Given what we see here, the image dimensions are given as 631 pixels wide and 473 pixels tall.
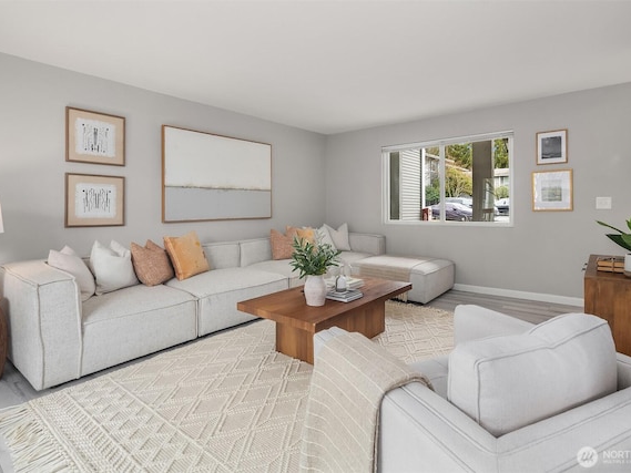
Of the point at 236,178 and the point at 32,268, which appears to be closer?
the point at 32,268

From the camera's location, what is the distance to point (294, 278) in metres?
4.01

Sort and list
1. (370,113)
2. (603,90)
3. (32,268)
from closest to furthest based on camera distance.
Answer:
(32,268) < (603,90) < (370,113)

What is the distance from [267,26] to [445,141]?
3.23m

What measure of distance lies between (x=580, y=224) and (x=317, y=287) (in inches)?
130

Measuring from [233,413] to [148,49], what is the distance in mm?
2770

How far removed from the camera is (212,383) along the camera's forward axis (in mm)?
2368

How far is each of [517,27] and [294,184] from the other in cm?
368

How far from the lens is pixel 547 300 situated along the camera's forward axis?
424 cm

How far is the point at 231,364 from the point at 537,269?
373cm

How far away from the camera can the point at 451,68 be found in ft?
10.7

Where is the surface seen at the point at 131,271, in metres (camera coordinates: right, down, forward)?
(-1.65, 0.32, 3.27)

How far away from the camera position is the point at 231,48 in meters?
2.87

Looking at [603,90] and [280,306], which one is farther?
[603,90]

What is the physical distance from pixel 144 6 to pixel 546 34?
111 inches

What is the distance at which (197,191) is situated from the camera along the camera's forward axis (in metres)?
4.37

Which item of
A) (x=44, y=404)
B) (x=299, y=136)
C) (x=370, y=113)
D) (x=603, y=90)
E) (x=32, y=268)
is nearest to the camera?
(x=44, y=404)

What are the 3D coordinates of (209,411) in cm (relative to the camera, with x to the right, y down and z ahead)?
(-60, 99, 205)

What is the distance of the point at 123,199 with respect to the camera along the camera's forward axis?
3.74 m

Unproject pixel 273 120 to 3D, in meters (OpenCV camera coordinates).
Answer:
(-0.60, -1.68, 5.21)

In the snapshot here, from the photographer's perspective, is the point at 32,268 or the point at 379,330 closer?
the point at 32,268

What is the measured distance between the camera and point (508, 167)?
14.8 feet

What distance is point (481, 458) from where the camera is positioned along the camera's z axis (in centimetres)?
66
